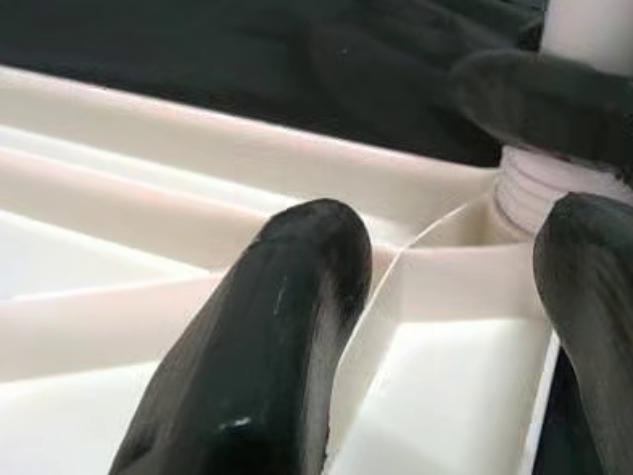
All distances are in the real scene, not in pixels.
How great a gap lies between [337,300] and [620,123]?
0.374ft

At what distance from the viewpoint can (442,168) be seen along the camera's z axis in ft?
0.675

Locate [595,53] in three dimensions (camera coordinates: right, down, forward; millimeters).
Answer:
(76, -50, 169)

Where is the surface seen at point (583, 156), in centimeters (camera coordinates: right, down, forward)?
(7.2, -2.2, 16.9)

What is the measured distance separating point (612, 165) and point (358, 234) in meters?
0.100

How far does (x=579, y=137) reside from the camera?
6.64 inches

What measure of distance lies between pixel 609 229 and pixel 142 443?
5.1 centimetres

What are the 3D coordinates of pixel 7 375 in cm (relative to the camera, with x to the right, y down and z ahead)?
(-8.2, 3.6, 18.7)

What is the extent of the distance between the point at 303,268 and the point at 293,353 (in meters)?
0.012

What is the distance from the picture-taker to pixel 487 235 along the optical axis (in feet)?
0.689

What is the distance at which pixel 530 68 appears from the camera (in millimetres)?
178

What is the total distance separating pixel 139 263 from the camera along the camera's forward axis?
0.222 m

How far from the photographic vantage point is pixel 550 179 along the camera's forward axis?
0.604 feet

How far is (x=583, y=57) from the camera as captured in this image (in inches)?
6.76

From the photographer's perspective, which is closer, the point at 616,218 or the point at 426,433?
the point at 616,218

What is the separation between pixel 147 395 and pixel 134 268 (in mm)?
155

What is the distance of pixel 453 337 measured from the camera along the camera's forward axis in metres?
0.191

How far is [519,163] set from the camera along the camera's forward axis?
7.61 inches

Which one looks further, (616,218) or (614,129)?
(614,129)
